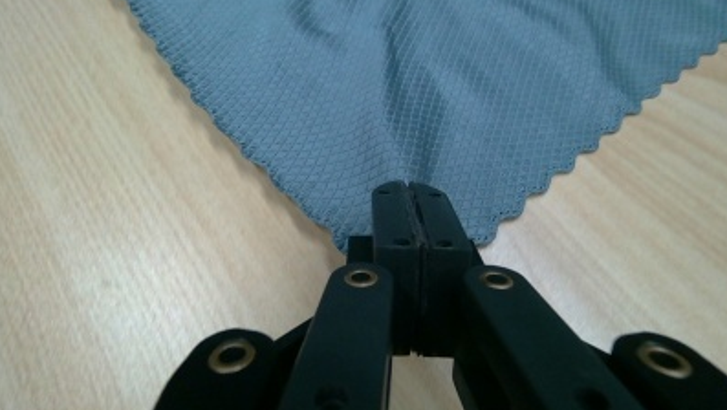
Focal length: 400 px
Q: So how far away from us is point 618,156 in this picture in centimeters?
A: 13.5
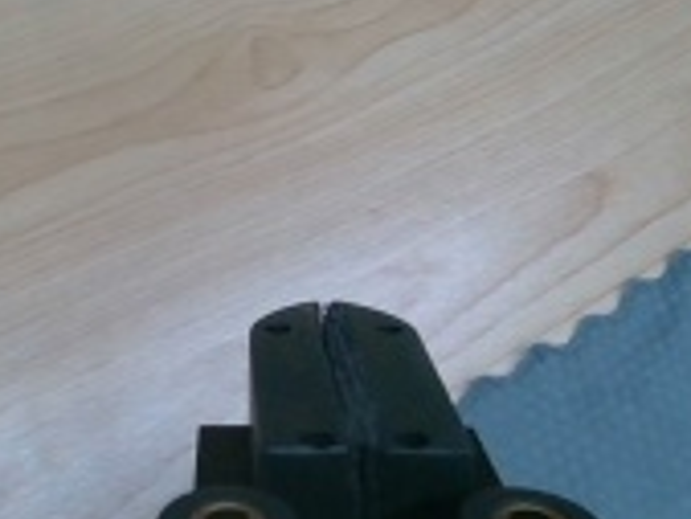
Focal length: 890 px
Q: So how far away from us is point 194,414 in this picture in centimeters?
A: 15.0
